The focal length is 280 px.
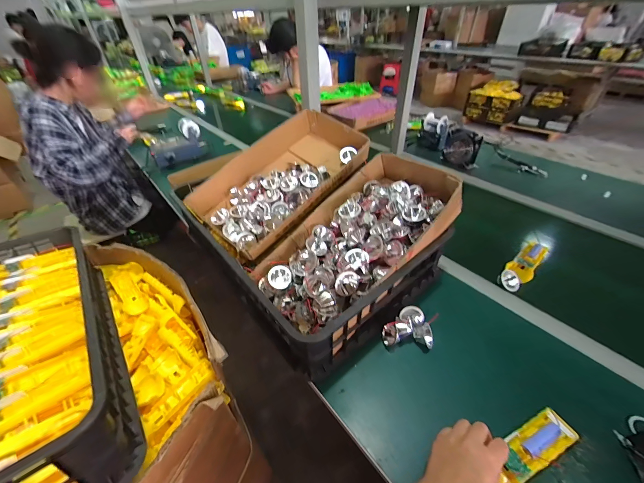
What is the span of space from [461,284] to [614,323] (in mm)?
474

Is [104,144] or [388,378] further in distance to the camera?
[104,144]

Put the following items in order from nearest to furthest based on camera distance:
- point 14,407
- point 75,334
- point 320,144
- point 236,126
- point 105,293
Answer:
point 14,407, point 75,334, point 105,293, point 320,144, point 236,126

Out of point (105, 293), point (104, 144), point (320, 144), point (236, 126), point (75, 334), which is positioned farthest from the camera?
point (236, 126)

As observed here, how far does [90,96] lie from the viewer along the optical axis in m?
1.093

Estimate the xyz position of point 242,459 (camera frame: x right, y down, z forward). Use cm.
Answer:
(-18.6, 50.9, 64.6)

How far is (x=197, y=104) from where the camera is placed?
5.855ft

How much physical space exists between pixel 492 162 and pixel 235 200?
1047 millimetres

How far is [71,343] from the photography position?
0.423 meters

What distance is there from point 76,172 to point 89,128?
29.6 centimetres

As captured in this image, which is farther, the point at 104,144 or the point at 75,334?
the point at 104,144

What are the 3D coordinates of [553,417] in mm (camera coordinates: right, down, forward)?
(333, 253, 398)

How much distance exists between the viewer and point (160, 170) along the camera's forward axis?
3.633 feet

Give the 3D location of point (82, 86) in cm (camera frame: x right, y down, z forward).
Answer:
(-91.5, -59.2, 105.6)

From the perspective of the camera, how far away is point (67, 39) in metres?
1.007

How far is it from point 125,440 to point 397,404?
398 mm

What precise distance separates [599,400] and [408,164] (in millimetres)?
519

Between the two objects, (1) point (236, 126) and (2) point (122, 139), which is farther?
(1) point (236, 126)

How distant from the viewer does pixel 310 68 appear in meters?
0.720

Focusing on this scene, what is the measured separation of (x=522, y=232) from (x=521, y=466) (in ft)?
2.511

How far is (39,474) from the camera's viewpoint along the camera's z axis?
29.1 centimetres

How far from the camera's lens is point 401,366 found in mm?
505

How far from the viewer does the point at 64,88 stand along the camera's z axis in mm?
1033
